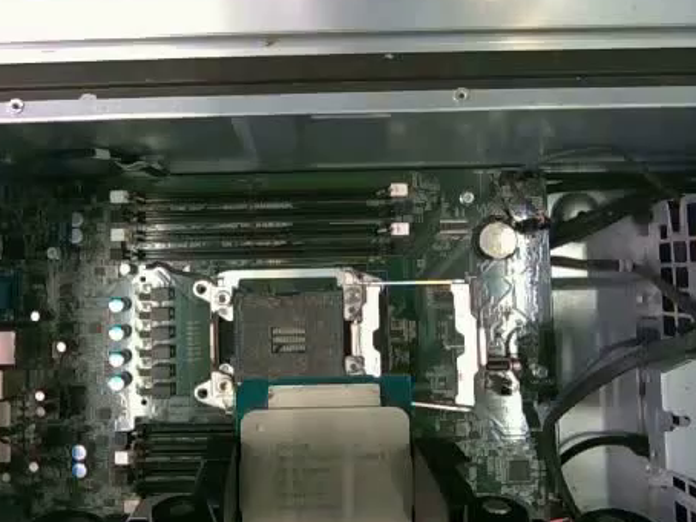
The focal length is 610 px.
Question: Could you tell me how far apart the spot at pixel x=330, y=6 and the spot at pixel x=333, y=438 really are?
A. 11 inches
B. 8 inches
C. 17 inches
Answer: A. 11 inches

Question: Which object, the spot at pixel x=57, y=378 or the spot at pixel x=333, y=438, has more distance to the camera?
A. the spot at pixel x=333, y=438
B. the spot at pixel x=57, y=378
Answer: B. the spot at pixel x=57, y=378

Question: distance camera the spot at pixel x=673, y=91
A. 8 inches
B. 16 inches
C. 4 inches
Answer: A. 8 inches

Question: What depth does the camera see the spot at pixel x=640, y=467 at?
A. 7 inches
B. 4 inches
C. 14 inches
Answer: C. 14 inches

